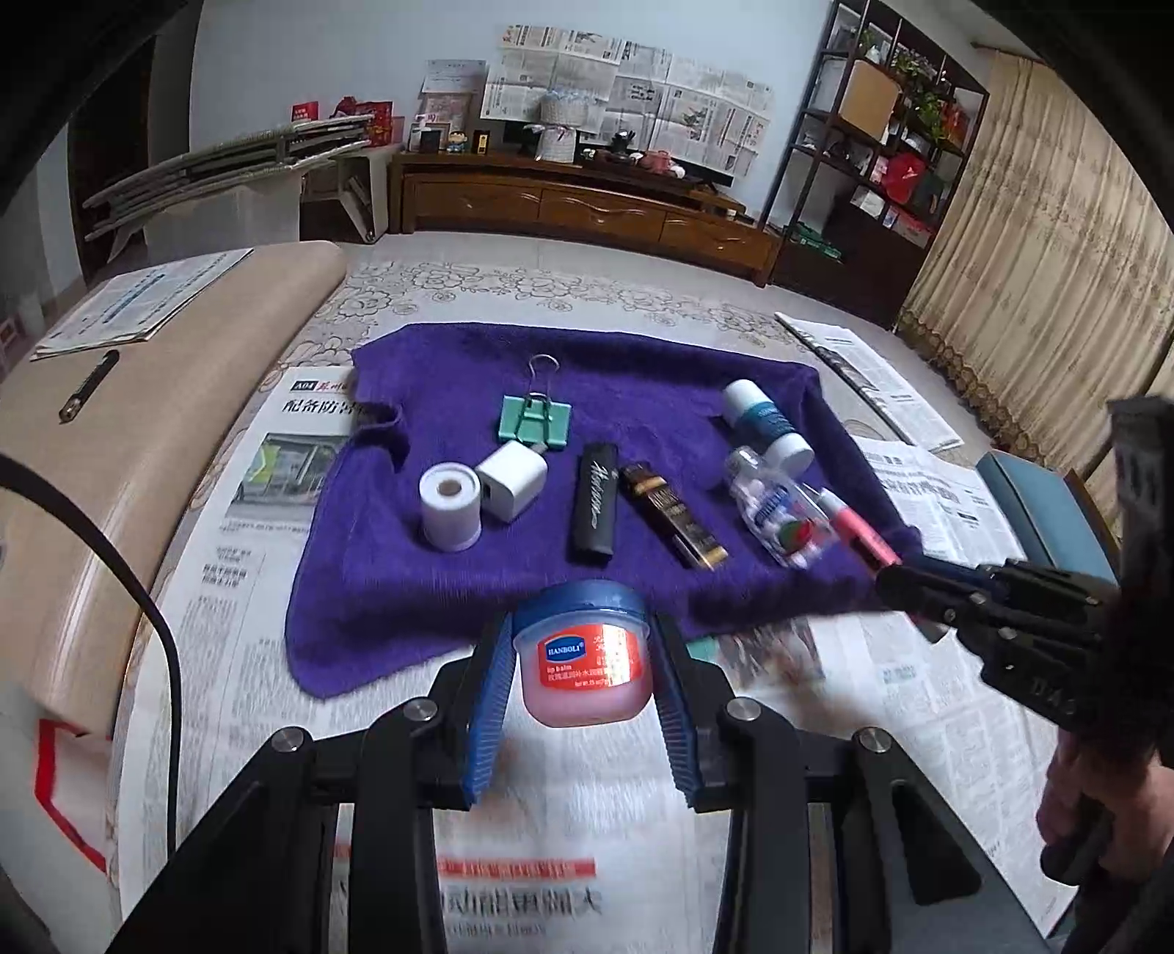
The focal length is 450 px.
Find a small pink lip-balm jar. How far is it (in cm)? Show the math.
Pixel: (580, 641)
Edge pixels: (574, 582), (592, 724)
Apparent span = sqrt((592 - 574)^2 + (724 - 582)^2) = 143 px
Real span: about 3.6 cm
Depth = focal length * real span / apparent span = 450 * 3.6 / 143 = 11.3 cm
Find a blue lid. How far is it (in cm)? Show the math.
Pixel: (585, 594)
Edge pixels: (515, 610), (642, 598)
Apparent span = sqrt((642 - 515)^2 + (610 - 598)^2) = 128 px
Real span: about 3.3 cm
Depth = focal length * real span / apparent span = 450 * 3.3 / 128 = 11.6 cm
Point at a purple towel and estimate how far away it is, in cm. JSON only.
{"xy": [376, 604], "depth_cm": 16.1}
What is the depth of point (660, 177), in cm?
154.5
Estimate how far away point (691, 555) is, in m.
0.23
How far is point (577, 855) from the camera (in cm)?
13.9
